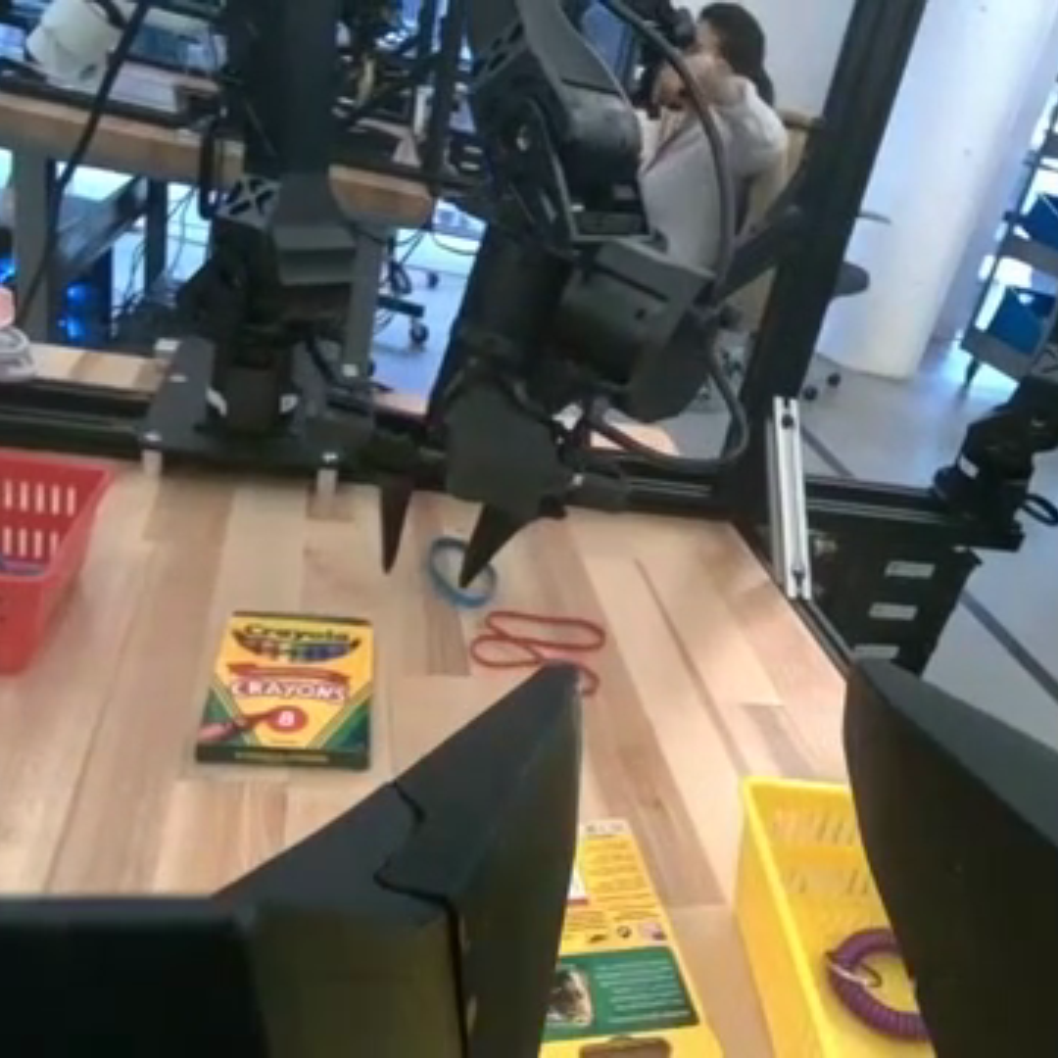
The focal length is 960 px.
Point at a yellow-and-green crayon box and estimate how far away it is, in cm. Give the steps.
Pixel: (295, 662)
Opposite edges: (209, 686), (370, 693)
Size in pixels = √((370 - 209)² + (693 - 686)²) = 161 px
True size ≈ 7.1 cm
Distance = focal length × true size / size in pixels = 960 × 7.1 / 161 = 42.3 cm
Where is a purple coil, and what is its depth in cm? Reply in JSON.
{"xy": [850, 974], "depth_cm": 36.8}
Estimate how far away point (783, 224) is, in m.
0.649
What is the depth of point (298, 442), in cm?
63.7
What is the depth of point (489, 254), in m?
0.475
